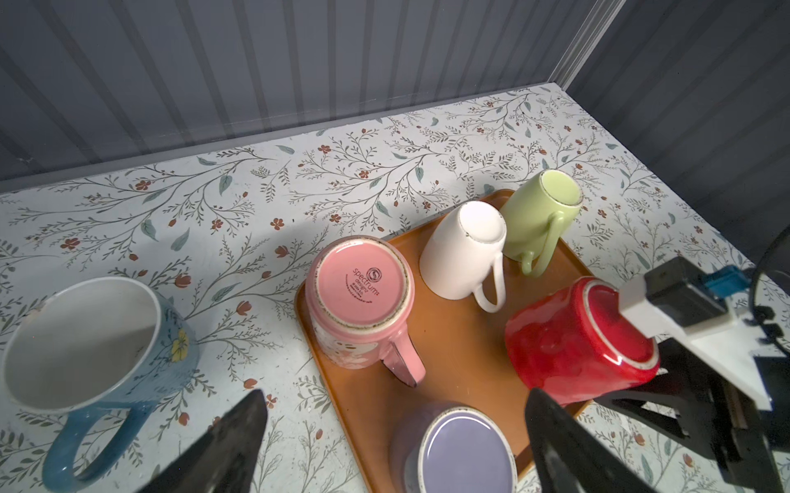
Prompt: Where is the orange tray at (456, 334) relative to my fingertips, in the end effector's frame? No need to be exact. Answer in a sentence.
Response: Go 7 centimeters to the right, 15 centimeters down and 19 centimeters forward.

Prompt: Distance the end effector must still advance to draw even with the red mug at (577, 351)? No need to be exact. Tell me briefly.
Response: The red mug at (577, 351) is 9 centimeters ahead.

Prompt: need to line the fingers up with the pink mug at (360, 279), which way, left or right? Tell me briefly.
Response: Left, I think.

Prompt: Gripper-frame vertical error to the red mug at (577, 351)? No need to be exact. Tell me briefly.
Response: Go 7 centimeters down.

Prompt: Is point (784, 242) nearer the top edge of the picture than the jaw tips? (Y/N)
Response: Y.

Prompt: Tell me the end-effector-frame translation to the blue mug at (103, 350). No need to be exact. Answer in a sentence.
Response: Shift 25 centimeters to the left, 9 centimeters down and 11 centimeters forward.

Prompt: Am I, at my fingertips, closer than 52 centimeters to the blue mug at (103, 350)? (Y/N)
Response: Y

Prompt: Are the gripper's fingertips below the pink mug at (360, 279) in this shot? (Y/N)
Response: Y.

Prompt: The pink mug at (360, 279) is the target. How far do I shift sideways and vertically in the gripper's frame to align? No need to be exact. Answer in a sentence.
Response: Move the gripper 3 centimeters to the left and 3 centimeters down.

